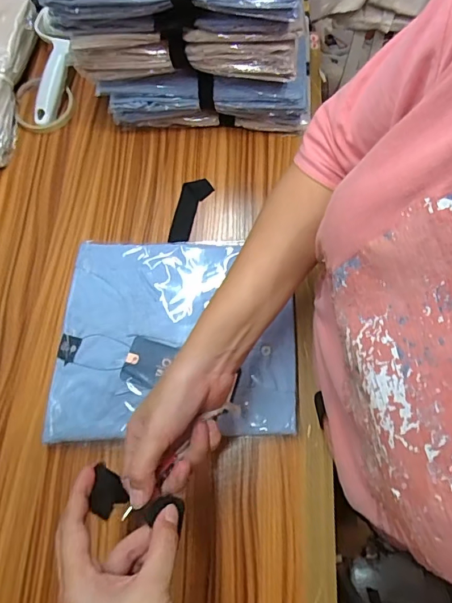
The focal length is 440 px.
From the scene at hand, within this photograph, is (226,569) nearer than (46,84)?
Yes

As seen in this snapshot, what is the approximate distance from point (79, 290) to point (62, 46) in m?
0.35

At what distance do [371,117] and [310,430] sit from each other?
0.34 m

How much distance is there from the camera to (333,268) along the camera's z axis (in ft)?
0.90

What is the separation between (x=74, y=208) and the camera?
587mm

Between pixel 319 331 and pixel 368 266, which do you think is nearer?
pixel 368 266

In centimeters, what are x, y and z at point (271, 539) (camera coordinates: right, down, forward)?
(5.2, 22.8, 48.7)

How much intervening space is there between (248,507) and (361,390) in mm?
281

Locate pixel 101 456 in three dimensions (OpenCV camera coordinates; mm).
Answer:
(-120, 149, 509)

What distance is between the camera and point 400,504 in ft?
0.77

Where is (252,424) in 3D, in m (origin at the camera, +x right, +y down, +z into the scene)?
(0.032, 0.118, 0.477)

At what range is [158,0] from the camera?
1.278 feet

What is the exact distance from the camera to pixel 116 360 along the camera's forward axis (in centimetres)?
50.2

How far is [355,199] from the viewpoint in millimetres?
252

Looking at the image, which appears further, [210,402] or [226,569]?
[226,569]

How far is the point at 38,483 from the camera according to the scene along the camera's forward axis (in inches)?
20.16

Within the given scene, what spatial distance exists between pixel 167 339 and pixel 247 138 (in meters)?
0.30

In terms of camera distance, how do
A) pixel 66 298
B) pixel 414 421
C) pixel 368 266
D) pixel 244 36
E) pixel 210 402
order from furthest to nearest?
1. pixel 66 298
2. pixel 244 36
3. pixel 210 402
4. pixel 368 266
5. pixel 414 421

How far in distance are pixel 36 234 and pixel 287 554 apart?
1.499 feet

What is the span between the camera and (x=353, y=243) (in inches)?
9.98

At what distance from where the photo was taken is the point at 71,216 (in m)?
0.58

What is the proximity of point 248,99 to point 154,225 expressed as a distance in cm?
20.3

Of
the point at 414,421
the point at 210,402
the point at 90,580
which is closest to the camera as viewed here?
the point at 414,421
